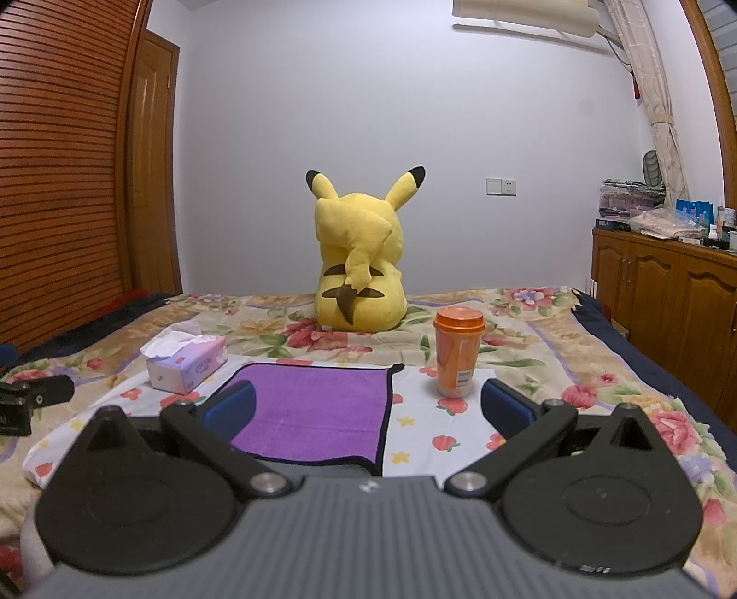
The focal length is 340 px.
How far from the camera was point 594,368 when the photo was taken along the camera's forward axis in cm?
59.8

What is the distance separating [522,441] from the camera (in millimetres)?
69

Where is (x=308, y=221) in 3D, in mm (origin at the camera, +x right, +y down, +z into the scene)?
(-347, -453, 1843)

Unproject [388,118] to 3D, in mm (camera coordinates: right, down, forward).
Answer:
(91, -992, 1650)

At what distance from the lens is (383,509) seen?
0.049 m

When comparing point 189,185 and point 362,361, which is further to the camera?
point 189,185

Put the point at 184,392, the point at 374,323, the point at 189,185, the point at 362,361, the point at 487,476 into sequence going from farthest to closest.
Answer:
the point at 189,185 → the point at 374,323 → the point at 362,361 → the point at 184,392 → the point at 487,476

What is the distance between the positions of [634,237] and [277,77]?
6.839ft

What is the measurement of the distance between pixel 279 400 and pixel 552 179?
1.805 meters

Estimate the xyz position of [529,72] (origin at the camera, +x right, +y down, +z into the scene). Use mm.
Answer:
(911, -1324, 1470)

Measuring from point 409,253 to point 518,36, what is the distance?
1520 mm

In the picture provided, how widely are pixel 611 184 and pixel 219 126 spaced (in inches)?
89.94

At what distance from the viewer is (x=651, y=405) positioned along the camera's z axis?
1.410ft

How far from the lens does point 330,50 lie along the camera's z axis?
1.557m

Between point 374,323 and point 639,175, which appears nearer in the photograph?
point 374,323

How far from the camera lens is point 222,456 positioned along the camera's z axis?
0.203ft

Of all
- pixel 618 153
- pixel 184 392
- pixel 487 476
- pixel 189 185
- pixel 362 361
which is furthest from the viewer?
pixel 189 185

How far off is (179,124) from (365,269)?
188.3cm

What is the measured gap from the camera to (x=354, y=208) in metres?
0.807

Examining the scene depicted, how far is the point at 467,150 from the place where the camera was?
165.2 centimetres

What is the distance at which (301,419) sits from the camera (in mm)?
465

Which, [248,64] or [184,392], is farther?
[248,64]

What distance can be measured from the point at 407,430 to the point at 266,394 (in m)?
0.241
